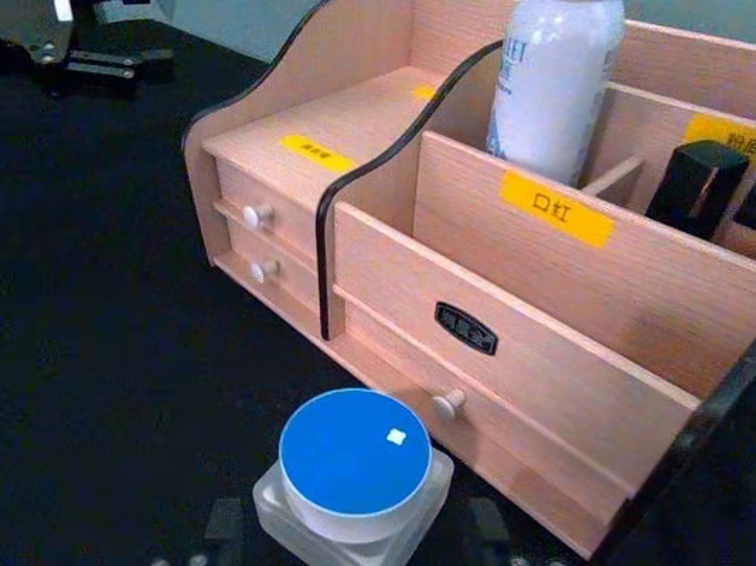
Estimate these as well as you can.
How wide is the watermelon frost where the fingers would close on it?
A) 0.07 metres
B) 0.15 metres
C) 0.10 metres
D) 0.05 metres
A) 0.07 metres
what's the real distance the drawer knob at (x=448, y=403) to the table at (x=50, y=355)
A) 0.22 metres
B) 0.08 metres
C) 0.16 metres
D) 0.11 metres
A) 0.22 metres
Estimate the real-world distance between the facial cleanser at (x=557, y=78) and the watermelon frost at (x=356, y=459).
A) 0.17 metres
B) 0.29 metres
A) 0.17 metres
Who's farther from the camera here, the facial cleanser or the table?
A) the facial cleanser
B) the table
B) the table
